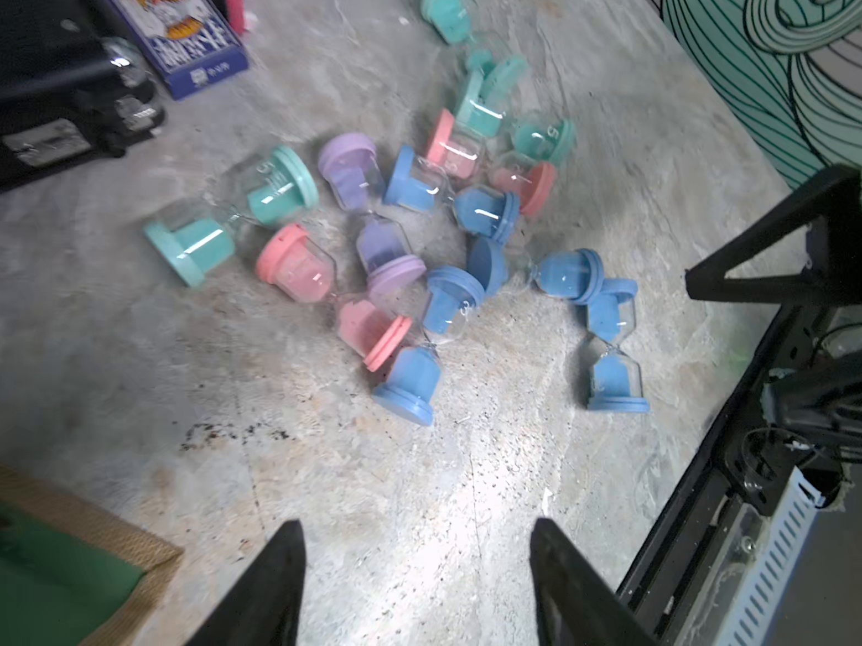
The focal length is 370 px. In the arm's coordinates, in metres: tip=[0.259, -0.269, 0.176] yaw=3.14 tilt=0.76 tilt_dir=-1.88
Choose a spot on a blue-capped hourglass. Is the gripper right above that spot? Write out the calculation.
Blue-capped hourglass: at (425, 354)
Spot straight below the gripper: (348, 462)
Error right in the picture ≈ 0.046 m
Error up in the picture ≈ 0.067 m
Picture right, in the arm's axes = (cos(yaw), sin(yaw)) = (cos(3.14), sin(3.14)) = (-1.000, 0.002)
Picture up, in the arm's axes = (-sin(yaw), cos(yaw)) = (-0.002, -1.000)
Move = error right × picture right + error up × picture up = 0.046 × (-1.000, 0.002) + 0.067 × (-0.002, -1.000) = (-0.046, -0.067) m
Target = tip + move = (0.259, -0.269) + (-0.046, -0.067) = (0.213, -0.336) m
Distance to move = √((-0.046)² + (-0.067)²) = 0.081 m
Lined up (within 0.02 m)? 0.081 ≥ 0.02, so no
